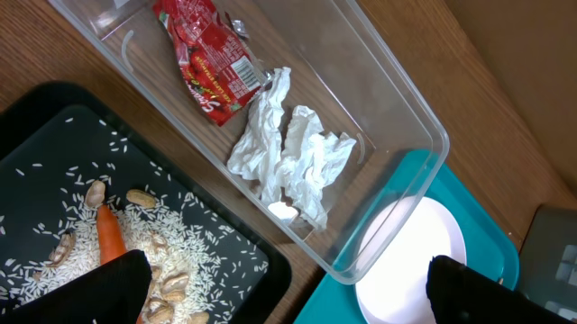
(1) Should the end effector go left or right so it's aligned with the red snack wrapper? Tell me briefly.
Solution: Should be left.
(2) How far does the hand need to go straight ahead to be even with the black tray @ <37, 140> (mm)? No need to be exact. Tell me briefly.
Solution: The black tray @ <37, 140>: 156 mm.
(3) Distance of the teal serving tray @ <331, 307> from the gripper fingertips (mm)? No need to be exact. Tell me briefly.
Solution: 294 mm.
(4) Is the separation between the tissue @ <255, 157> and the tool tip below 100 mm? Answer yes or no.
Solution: No.
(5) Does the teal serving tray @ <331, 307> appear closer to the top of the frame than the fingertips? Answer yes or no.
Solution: No.
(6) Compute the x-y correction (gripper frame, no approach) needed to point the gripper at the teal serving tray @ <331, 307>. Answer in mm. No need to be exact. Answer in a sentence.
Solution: Shift 50 mm right and 237 mm down.
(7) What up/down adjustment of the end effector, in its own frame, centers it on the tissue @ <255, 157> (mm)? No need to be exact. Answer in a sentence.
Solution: It's 53 mm down in the gripper's frame.
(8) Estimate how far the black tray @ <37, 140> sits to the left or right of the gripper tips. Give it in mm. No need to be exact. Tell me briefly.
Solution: Looks like 212 mm left.
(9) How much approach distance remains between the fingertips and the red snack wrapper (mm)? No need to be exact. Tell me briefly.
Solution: About 221 mm.
